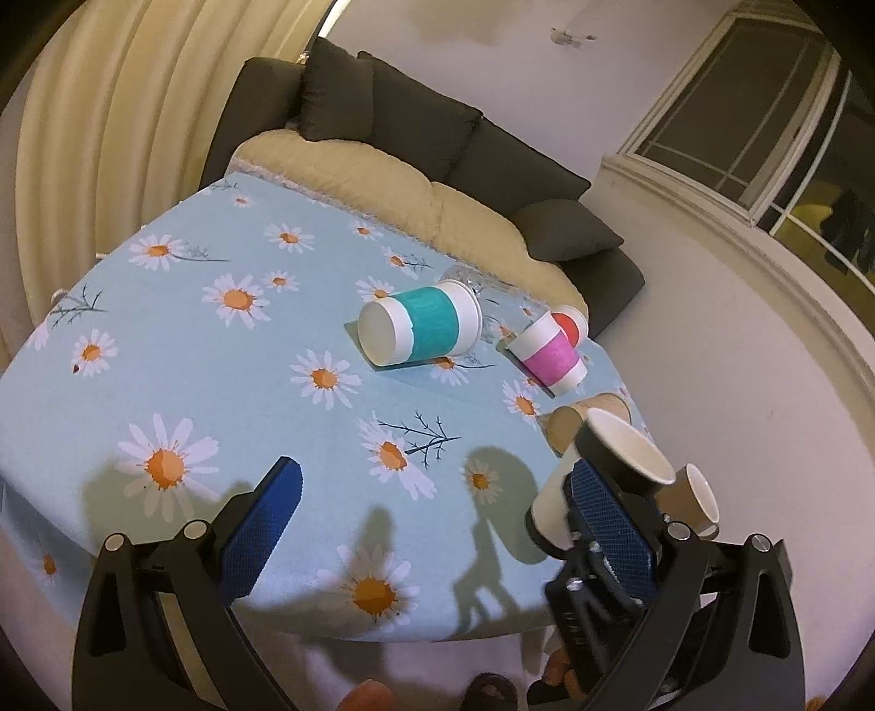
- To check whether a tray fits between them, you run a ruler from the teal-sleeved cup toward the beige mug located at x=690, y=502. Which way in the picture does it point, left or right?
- right
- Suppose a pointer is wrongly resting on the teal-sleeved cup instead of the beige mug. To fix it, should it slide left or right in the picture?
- right
